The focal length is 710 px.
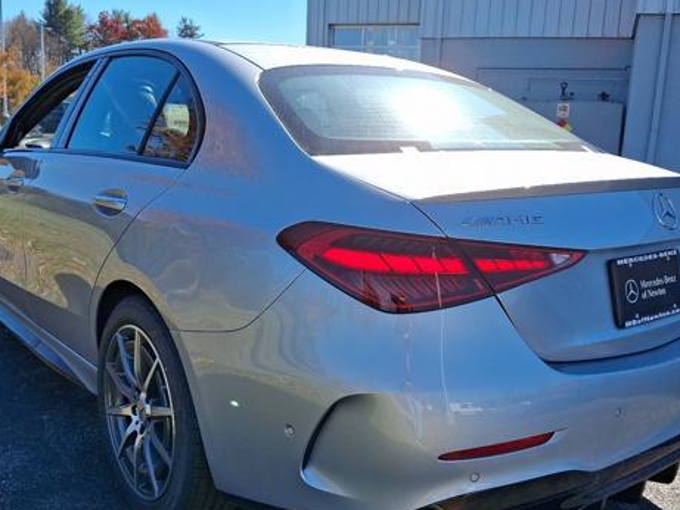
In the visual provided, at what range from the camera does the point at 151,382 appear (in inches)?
95.5

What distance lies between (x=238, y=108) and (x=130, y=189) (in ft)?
1.81

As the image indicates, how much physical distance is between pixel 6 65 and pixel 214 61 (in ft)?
143

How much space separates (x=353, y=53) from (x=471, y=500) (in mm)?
1945

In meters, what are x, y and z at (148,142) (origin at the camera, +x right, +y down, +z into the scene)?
(-0.71, -0.42, 2.63)

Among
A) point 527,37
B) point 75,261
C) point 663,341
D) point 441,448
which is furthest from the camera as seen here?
point 527,37

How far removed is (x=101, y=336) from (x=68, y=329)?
36 cm

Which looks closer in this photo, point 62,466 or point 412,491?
point 412,491

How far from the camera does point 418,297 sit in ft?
5.43

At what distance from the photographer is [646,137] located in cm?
1236

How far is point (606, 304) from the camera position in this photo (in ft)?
6.16

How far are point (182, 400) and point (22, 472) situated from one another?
106 centimetres

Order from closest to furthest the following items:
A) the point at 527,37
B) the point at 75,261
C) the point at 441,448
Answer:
1. the point at 441,448
2. the point at 75,261
3. the point at 527,37

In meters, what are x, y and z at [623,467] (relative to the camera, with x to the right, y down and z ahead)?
(0.75, 0.57, 1.91)

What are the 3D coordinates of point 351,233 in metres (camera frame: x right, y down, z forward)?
(0.03, -0.05, 1.73)

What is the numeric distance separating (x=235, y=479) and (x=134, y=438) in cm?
68

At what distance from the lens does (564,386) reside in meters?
1.73

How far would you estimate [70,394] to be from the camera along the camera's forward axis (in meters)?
3.54

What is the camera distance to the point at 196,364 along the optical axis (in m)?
2.08

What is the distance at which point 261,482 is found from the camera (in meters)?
1.93

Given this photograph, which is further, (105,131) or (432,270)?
(105,131)

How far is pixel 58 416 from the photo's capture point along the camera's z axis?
3294 mm

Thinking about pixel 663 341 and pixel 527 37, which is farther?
pixel 527 37
